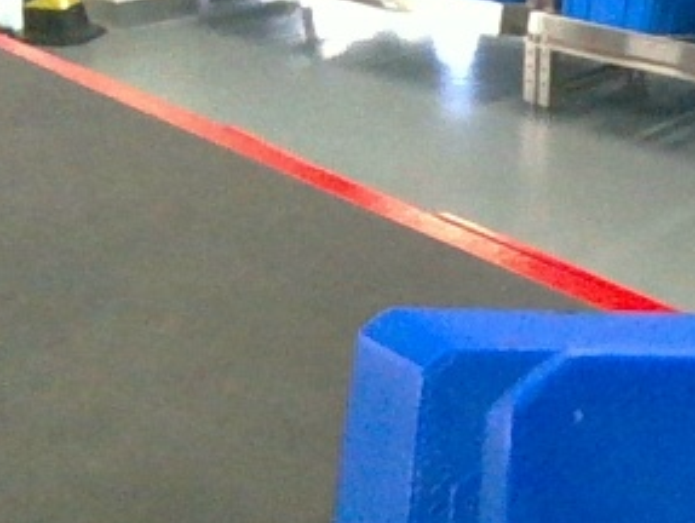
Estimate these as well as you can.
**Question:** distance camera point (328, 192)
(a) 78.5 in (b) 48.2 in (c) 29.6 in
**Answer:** (c) 29.6 in

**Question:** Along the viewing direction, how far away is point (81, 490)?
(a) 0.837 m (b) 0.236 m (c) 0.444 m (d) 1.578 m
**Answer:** (c) 0.444 m

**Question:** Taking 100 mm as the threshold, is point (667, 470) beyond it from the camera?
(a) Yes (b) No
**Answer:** (b) No

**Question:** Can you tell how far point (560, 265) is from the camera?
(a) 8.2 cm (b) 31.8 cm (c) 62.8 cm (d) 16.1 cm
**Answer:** (c) 62.8 cm

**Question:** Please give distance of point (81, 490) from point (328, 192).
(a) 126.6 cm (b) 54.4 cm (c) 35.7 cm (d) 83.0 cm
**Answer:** (c) 35.7 cm

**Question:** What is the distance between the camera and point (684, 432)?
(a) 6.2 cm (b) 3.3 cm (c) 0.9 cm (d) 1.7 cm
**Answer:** (a) 6.2 cm

